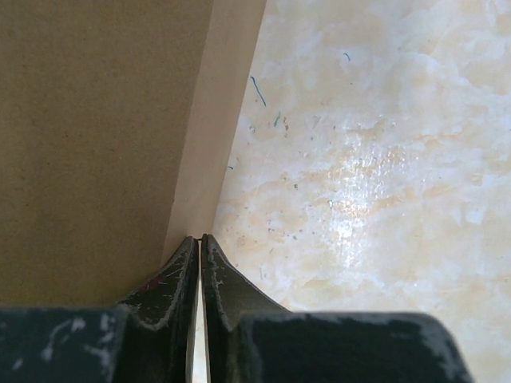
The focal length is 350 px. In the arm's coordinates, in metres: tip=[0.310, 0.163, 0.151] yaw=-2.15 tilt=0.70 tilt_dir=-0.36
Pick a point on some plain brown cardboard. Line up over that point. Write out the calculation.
Plain brown cardboard: at (61, 103)
Going straight down, the gripper lands at: (232, 188)
Gap right in the picture ≈ -0.033 m
Gap up in the picture ≈ 0.055 m
Picture right, in the arm's axes = (cos(yaw), sin(yaw)) = (cos(-2.15), sin(-2.15)) = (-0.547, -0.837)
Picture up, in the arm's axes = (-sin(yaw), cos(yaw)) = (0.837, -0.547)
Move = gap right * picture right + gap up * picture up = -0.033 * (-0.547, -0.837) + 0.055 * (0.837, -0.547) = (0.064, -0.002) m
Target = tip + move = (0.310, 0.163) + (0.064, -0.002) = (0.374, 0.161) m
Length of the move = sqrt(0.064^2 + (-0.002)^2) = 0.064 m
Lined up before the move (within 0.02 m)? 0.064 >= 0.02, so no
